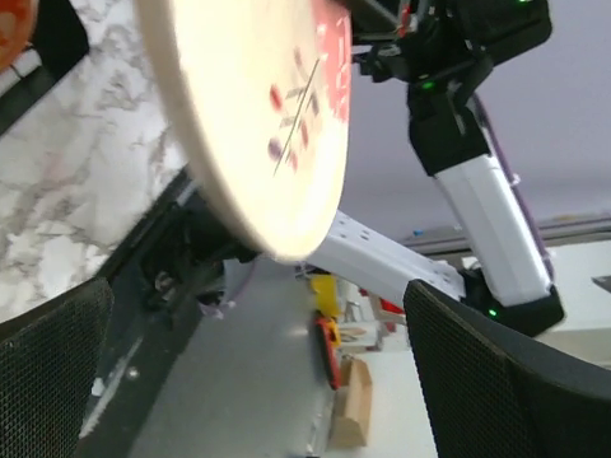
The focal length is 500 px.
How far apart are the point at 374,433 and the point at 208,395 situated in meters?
1.953

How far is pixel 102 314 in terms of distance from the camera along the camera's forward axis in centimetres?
13.7

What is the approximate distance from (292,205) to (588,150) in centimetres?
68.5

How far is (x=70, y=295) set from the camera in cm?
12.1

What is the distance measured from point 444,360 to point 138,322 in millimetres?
411

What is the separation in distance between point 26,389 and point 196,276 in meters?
0.480

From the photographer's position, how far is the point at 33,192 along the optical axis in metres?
0.374

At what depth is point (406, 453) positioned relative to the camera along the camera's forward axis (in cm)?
223.9

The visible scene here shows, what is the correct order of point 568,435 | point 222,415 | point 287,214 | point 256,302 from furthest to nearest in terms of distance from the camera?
point 256,302 → point 222,415 → point 287,214 → point 568,435

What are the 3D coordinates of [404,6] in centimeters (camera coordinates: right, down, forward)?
(5.9, -13.4, 30.1)

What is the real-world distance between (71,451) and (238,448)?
55.1 centimetres

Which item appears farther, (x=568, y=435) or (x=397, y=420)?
(x=397, y=420)

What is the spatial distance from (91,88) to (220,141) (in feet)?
1.206

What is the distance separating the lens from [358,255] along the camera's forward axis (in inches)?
20.25

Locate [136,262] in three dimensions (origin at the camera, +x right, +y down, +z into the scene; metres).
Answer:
(-0.166, 0.033, 0.482)

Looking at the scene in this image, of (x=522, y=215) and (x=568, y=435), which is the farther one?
(x=522, y=215)

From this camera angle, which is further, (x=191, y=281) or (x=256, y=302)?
(x=256, y=302)

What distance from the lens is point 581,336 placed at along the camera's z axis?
8.416ft

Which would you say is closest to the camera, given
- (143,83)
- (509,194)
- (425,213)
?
(509,194)

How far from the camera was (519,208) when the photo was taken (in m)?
0.466

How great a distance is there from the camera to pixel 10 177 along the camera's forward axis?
1.169 feet

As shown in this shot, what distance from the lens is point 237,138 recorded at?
0.523 feet

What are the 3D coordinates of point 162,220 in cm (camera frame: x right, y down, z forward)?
(-15.5, -0.9, 52.9)
